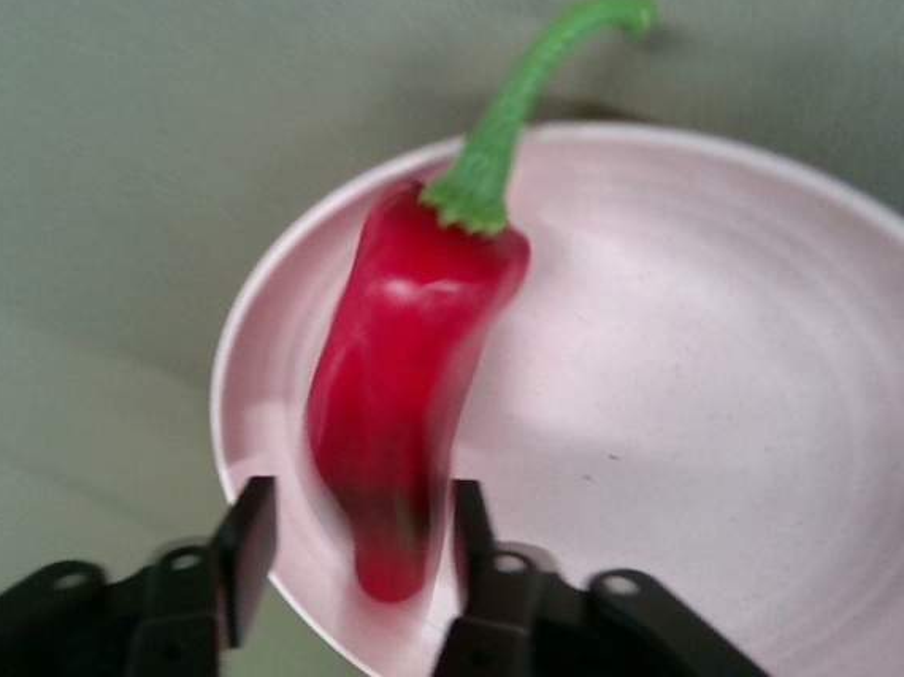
Nudging the pink plate at 684,416 so it sits nearer the image's vertical centre line means moving it which way, left or right?
A. left B. right
A
Placing a thin print of this photo face up on a lightbox and looking down, which side would the pink plate at 684,416 appear on: right or left?
A. left B. right
B
